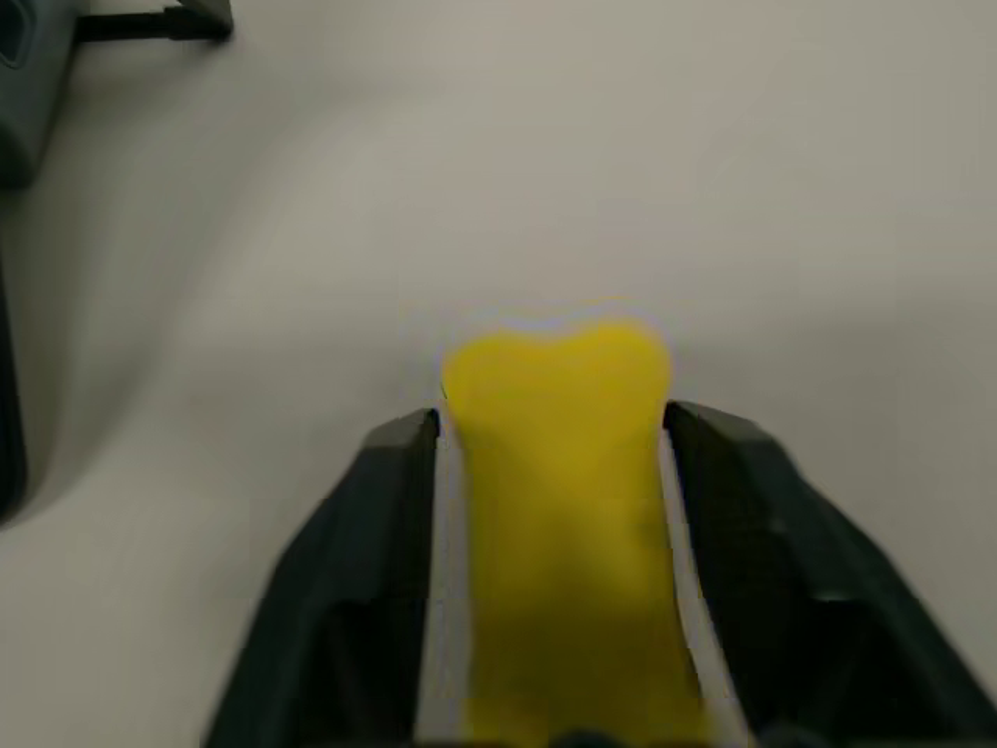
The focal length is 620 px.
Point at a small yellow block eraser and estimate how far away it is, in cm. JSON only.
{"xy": [577, 631], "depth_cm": 8.3}
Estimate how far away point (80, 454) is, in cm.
11.9
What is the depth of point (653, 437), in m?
0.10
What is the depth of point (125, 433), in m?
0.12
